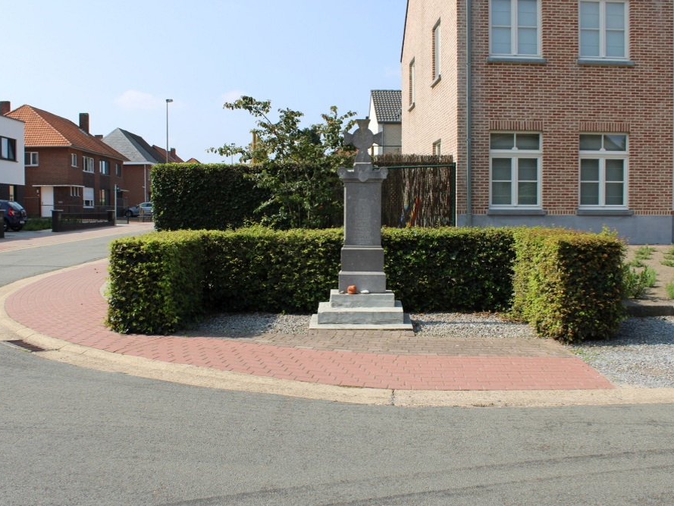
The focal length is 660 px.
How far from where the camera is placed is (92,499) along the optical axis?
3.70m

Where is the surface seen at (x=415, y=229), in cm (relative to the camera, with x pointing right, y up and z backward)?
(121, 37, -1025)

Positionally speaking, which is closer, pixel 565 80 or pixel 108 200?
pixel 565 80

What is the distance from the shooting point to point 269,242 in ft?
32.5

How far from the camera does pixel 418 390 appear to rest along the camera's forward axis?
6105mm

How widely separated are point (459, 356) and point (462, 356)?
0.06 m

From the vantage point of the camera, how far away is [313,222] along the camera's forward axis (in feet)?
45.6

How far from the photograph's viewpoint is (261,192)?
15134mm

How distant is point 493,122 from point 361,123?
7.03 meters

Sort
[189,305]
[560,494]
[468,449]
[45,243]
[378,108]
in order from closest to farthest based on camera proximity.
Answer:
[560,494] → [468,449] → [189,305] → [45,243] → [378,108]

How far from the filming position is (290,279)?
989 cm

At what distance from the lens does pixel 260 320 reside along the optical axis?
30.8 ft

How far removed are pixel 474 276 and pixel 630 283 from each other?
2193mm

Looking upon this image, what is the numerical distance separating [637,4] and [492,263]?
9995 mm

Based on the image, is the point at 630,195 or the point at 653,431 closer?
the point at 653,431

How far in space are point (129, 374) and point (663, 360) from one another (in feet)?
18.5

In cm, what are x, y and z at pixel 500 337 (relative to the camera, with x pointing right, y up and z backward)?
(210, -108, -845)

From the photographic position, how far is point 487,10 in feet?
52.2

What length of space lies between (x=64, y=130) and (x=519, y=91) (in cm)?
4469

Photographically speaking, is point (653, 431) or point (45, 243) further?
point (45, 243)

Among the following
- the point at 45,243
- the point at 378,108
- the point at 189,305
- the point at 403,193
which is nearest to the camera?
the point at 189,305

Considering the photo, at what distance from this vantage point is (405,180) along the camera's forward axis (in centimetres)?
1576

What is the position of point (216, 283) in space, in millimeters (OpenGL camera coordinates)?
(-1815, -457, -9922)
